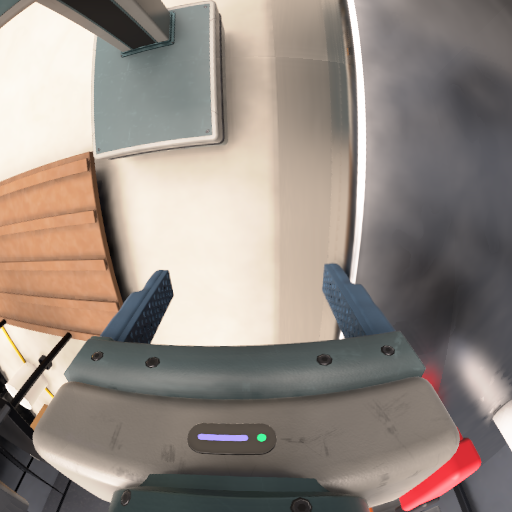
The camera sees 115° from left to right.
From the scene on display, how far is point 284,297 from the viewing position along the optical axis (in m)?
0.85

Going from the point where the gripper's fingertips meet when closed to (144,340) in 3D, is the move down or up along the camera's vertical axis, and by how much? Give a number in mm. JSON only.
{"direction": "down", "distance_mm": 26}

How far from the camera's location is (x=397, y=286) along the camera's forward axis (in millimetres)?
150

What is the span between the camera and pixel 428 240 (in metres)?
0.14

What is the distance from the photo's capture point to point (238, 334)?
121.6 centimetres

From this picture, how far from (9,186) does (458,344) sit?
59.91 inches

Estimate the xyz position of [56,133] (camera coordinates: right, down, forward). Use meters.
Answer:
(-0.946, -0.581, 0.843)

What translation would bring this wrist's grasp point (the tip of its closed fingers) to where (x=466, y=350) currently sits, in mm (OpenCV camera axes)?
(213, 77, 14)

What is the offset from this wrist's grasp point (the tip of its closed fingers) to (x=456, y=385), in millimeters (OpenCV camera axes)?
(234, 131, 35)

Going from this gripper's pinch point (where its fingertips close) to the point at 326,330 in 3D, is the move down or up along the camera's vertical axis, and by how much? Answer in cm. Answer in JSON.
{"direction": "down", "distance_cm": 4.4}

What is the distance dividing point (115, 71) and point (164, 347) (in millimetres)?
885

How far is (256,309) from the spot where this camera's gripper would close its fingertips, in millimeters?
1022

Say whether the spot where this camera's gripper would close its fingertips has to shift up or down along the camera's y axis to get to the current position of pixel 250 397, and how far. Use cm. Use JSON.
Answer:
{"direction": "down", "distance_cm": 2.0}

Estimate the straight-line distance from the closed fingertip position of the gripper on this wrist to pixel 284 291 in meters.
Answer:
0.70

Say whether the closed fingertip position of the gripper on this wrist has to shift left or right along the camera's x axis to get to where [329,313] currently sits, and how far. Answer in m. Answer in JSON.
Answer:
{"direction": "right", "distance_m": 0.062}

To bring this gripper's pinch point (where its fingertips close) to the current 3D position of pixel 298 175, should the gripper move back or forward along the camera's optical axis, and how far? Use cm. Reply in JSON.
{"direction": "forward", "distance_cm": 28.2}

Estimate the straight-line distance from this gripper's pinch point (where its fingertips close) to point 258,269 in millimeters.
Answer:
920

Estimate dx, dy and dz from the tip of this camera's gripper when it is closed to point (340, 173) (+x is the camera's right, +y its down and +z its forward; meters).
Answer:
(0.058, -0.067, -0.018)

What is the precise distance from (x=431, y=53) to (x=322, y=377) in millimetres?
182

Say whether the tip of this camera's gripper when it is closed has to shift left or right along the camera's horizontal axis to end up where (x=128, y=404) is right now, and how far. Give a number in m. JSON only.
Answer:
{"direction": "left", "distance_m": 0.026}
